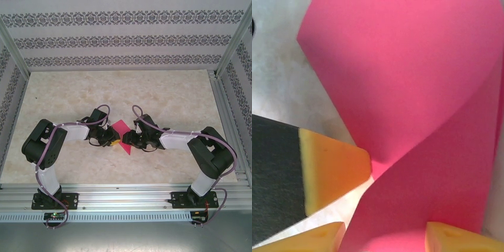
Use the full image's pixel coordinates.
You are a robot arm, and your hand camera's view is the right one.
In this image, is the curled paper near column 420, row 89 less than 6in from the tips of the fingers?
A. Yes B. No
A

